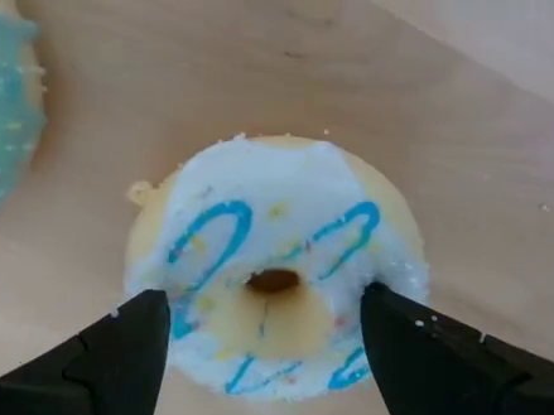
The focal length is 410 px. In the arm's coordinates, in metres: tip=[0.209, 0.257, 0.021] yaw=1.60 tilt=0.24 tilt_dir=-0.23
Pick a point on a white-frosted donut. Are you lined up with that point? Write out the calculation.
White-frosted donut: at (275, 284)
Spot straight below the gripper: (264, 273)
Offset right in the image ~ 0.004 m
Offset up in the image ~ -0.005 m
Image right, in the arm's axes = (cos(yaw), sin(yaw)) = (cos(1.60), sin(1.60)) = (-0.029, 1.000)
Image up, in the arm's axes = (-sin(yaw), cos(yaw)) = (-1.000, -0.029)
Move = offset right * image right + offset up * image up = 0.004 * (-0.029, 1.000) + (-0.005) * (-1.000, -0.029) = (0.005, 0.004) m
Target = tip + move = (0.209, 0.257) + (0.005, 0.004) = (0.214, 0.261) m
Length of the move = sqrt(0.005**2 + 0.004**2) = 0.006 m
Lined up (within 0.02 m)? 0.006 < 0.02, so yes
